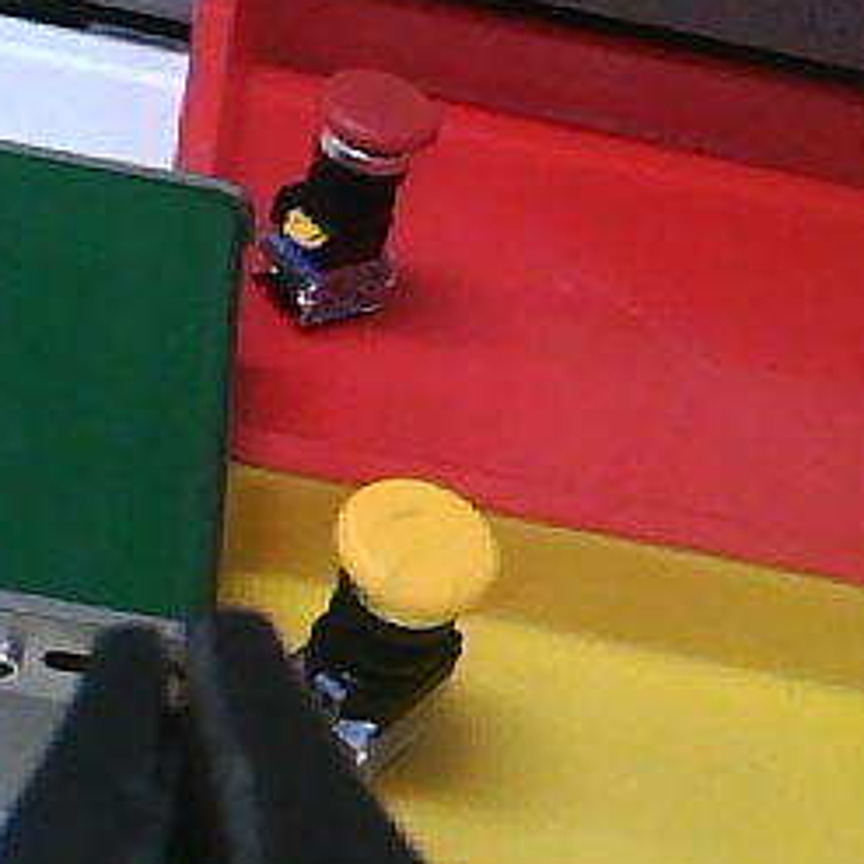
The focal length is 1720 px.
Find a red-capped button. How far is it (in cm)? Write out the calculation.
Position in the image: (379, 113)
Edge pixels: (327, 113), (438, 113)
Apparent span = 438 − 327 = 111 px
Physical span ≈ 3.4 cm
Depth = focal length × physical span / apparent span = 1720 × 3.4 / 111 = 52.7 cm
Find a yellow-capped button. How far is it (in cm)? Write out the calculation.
Position in the image: (418, 550)
Edge pixels: (375, 483), (458, 613)
Apparent span = √((458 − 375)² + (613 − 483)²) = 154 px
Physical span ≈ 3.6 cm
Depth = focal length × physical span / apparent span = 1720 × 3.6 / 154 = 40.2 cm
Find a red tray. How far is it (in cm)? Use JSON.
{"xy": [729, 309], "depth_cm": 58.6}
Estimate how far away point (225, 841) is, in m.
0.087
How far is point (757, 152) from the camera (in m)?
0.646
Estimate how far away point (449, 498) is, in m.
0.394
